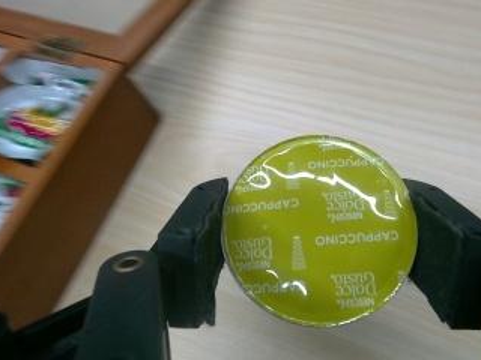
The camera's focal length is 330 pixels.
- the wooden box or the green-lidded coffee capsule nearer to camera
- The green-lidded coffee capsule.
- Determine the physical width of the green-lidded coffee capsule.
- 1.9 inches.
